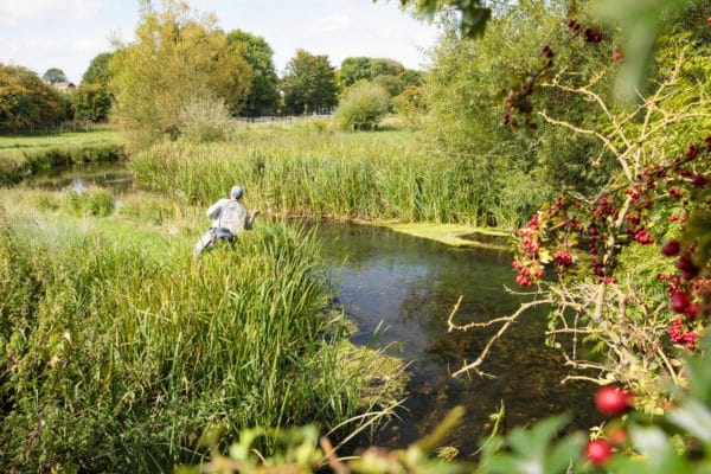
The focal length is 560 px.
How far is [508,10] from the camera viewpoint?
11.1 metres

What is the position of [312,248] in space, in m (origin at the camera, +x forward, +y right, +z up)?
(8.41, -0.66, -0.17)

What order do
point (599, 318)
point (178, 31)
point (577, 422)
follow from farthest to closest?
point (178, 31) > point (577, 422) > point (599, 318)

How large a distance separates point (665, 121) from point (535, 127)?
1405mm

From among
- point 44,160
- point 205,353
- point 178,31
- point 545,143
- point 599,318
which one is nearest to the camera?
point 599,318

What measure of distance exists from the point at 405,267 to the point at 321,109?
63.5 metres

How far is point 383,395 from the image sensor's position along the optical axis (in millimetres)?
5852

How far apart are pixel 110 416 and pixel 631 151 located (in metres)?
3.76

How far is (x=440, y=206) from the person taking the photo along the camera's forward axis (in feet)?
46.1

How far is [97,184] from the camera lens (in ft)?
68.5

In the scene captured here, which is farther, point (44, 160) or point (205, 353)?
point (44, 160)

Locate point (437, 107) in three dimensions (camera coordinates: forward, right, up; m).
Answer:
(13.24, 1.96, 3.10)

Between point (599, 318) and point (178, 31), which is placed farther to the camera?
point (178, 31)

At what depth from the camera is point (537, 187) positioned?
37.4 feet

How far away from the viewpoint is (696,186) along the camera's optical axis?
6.90 ft

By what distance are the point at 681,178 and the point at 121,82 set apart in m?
29.7

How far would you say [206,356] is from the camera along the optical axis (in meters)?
4.65

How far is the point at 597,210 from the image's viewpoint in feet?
9.29

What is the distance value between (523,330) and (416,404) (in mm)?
2570

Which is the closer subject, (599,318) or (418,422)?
(599,318)

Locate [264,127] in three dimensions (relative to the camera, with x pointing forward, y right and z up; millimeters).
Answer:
(37906, -6191, 7485)

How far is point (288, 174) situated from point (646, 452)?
15.4 meters

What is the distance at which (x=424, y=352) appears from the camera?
710 cm
